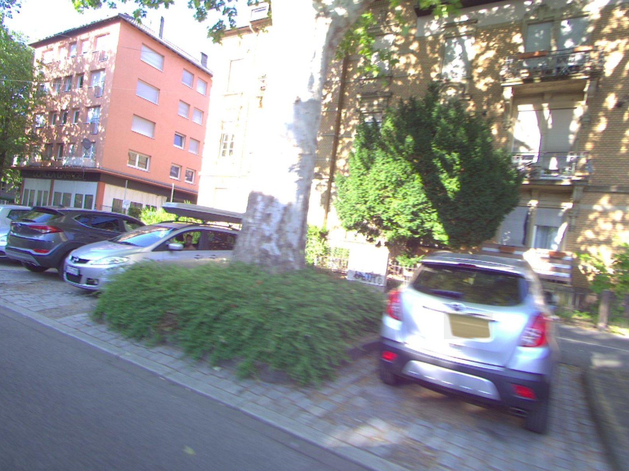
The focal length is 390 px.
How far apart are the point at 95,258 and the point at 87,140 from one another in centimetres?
2849

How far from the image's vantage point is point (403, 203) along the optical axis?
1246cm

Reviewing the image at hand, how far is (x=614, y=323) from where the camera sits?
11.7 metres

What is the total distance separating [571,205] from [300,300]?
1352 centimetres

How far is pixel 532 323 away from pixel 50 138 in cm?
4060

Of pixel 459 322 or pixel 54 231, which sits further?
pixel 54 231

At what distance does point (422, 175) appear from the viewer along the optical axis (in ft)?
42.6

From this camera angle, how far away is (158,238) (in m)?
8.60

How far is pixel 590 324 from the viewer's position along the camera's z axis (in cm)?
1070

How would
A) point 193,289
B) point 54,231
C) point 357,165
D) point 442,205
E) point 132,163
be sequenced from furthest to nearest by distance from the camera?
1. point 132,163
2. point 357,165
3. point 442,205
4. point 54,231
5. point 193,289

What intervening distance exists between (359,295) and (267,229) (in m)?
1.92

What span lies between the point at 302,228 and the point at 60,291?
5139 millimetres

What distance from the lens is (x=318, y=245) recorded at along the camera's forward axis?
49.7ft

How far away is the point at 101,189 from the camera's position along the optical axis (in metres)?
30.0

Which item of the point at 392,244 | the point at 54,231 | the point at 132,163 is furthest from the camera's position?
the point at 132,163

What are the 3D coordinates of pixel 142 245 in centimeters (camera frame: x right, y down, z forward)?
(-347, 19, 783)

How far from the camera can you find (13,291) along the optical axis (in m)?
7.08

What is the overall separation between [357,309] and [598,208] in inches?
480

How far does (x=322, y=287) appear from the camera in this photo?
19.9 feet

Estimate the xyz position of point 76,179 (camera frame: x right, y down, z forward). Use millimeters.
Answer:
(-19271, -4344, 31480)

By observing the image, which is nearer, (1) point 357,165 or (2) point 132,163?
(1) point 357,165

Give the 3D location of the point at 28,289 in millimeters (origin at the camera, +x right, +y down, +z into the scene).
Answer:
(-5572, 1008, 7526)

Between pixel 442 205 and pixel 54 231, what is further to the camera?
pixel 442 205
